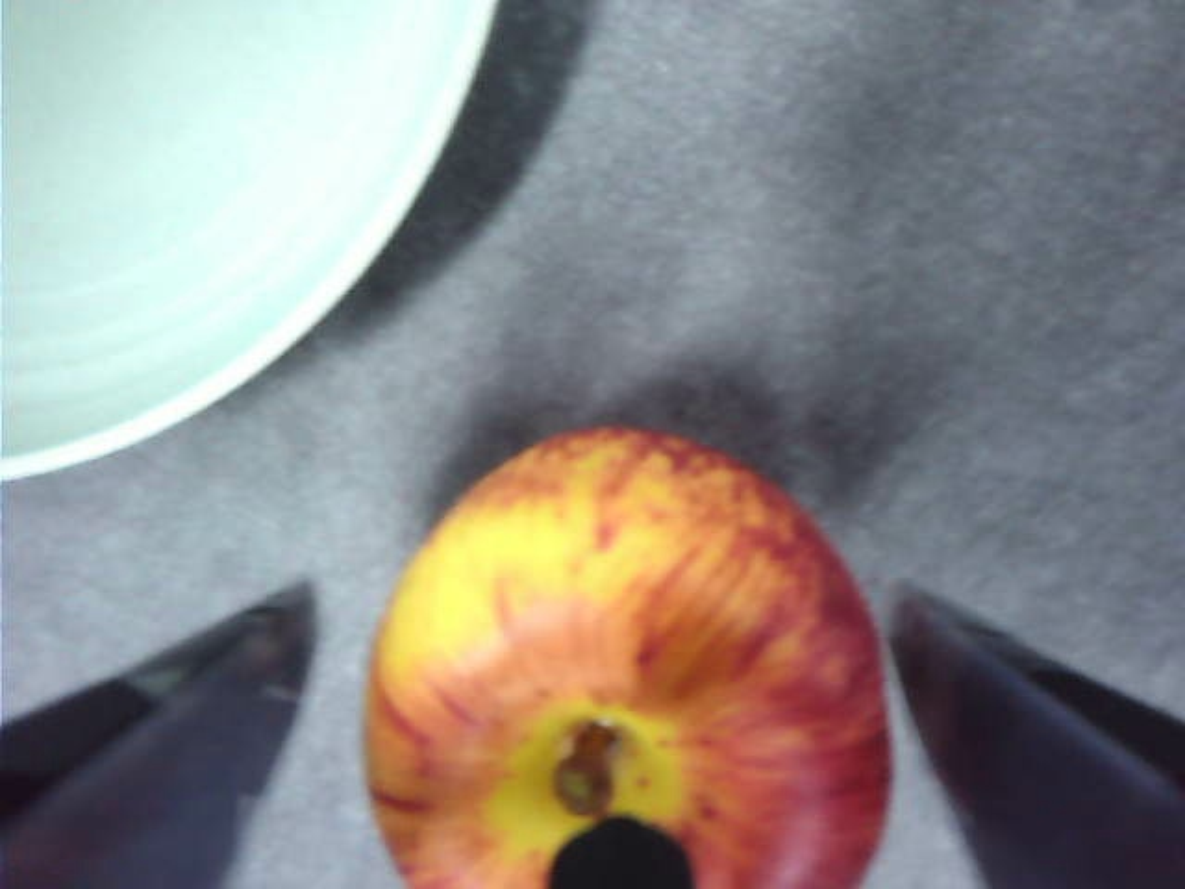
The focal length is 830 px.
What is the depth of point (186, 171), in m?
0.148
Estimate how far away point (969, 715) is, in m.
0.110
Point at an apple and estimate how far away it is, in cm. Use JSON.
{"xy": [621, 649], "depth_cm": 9.0}
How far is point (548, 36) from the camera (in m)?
0.145
